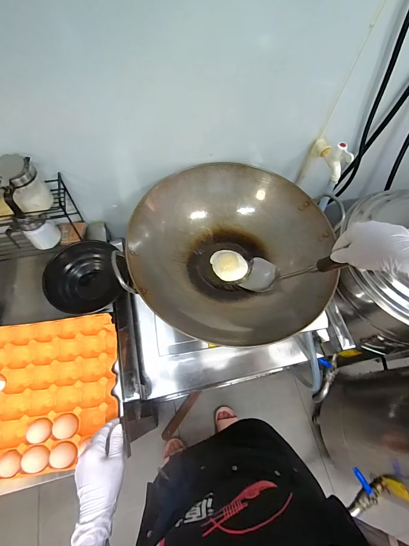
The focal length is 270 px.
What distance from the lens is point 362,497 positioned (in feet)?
2.753

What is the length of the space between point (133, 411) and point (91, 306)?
689 millimetres

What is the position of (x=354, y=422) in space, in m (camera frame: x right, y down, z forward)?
(0.547, 0.543, 0.989)

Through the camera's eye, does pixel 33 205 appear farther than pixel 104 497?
Yes

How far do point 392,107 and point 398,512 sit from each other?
1506mm

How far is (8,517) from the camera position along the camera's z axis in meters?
1.079

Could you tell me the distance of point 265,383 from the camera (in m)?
1.321

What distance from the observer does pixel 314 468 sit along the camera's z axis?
1219 millimetres

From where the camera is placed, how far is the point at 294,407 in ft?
4.273

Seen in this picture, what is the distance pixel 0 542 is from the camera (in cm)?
106.0

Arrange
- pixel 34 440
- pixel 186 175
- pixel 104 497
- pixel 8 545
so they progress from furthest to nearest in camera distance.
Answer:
pixel 8 545, pixel 186 175, pixel 34 440, pixel 104 497

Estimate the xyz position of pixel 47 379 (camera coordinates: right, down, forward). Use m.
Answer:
(-0.348, 0.235, 0.603)

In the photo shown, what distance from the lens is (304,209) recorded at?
671mm

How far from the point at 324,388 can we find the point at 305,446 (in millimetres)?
470

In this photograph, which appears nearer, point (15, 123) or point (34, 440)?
point (34, 440)

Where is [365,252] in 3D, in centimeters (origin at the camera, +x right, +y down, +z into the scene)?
(21.9, -2.8, 37.0)

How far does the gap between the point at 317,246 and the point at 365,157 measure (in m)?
0.402

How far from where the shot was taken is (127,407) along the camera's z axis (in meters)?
1.152

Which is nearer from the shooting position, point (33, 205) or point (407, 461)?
point (33, 205)

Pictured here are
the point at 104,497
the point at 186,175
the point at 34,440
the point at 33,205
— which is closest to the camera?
the point at 104,497

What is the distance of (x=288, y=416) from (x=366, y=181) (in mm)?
1064

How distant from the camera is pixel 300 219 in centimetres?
67.1

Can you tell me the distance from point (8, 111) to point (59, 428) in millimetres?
718
